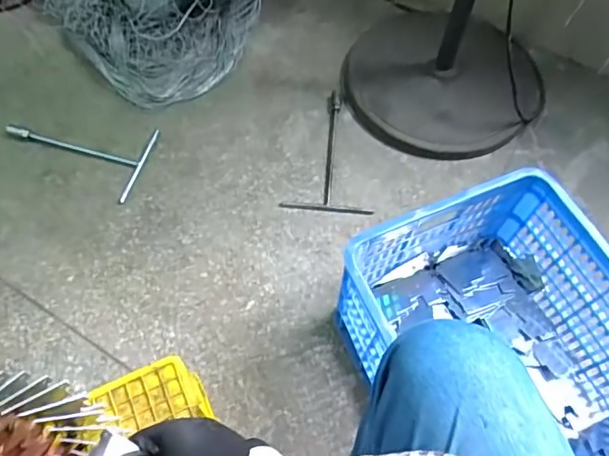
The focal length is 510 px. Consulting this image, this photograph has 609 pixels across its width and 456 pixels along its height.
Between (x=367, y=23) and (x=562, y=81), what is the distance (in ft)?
1.372

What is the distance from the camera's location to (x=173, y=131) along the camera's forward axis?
1.006 m

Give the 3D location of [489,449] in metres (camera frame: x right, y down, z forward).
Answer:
(0.142, 0.170, 0.392)

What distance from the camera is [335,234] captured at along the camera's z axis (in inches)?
37.18

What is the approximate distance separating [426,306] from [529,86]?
54.3 centimetres

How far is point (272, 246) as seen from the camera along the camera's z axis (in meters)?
0.930

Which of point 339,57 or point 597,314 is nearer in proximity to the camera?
point 597,314

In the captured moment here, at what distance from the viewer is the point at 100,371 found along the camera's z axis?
0.825m

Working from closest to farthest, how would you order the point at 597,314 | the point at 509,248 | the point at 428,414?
the point at 428,414, the point at 597,314, the point at 509,248

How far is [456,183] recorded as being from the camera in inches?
38.77

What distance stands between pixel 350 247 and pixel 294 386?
0.964ft

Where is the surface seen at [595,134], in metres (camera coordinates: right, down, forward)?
(0.567, -0.182, 1.000)

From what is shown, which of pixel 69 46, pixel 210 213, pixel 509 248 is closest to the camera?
pixel 509 248

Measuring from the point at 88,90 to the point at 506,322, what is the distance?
0.884 meters

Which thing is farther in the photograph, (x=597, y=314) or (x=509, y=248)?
(x=509, y=248)

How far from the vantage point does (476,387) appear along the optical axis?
16.15 inches

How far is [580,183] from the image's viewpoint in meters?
0.959

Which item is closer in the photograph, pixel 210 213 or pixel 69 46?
pixel 210 213

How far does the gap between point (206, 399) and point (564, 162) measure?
2.601ft

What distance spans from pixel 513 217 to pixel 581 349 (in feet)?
0.742

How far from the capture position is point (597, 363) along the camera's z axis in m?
0.768

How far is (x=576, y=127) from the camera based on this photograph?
39.72 inches

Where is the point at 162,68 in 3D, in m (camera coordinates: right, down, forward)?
(-0.288, -0.324, 1.039)
